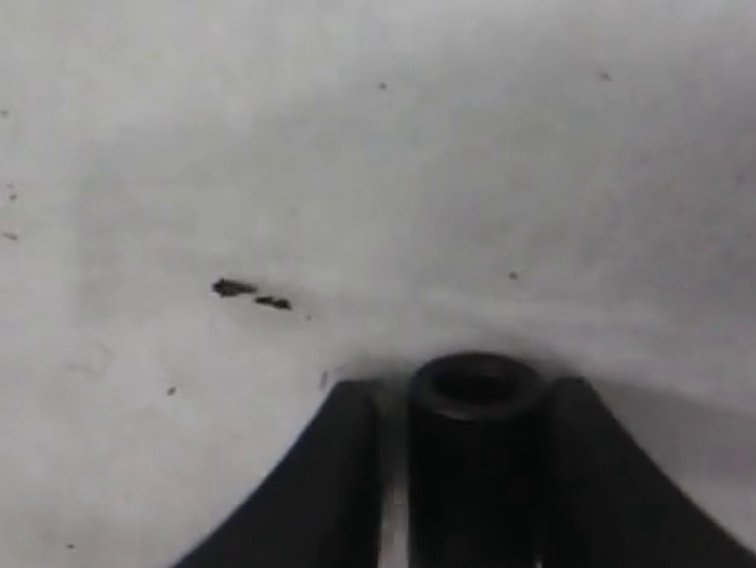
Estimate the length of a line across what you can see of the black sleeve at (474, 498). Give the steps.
Physical size ≈ 1.7 cm
Edge pixels: (409, 493), (536, 504)
Size in pixels = √((536 − 409)² + (504 − 493)²) = 127 px
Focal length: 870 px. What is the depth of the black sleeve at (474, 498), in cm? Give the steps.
Distance = focal length × physical size ÷ size in pixels = 870 × 1.7 ÷ 127 = 11.6 cm
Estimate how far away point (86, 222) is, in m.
0.12
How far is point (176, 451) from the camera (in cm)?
12.9
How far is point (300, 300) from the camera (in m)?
0.12
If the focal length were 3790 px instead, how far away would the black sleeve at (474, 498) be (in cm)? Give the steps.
Distance = focal length × physical size ÷ size in pixels = 3790 × 1.7 ÷ 127 = 50.7 cm
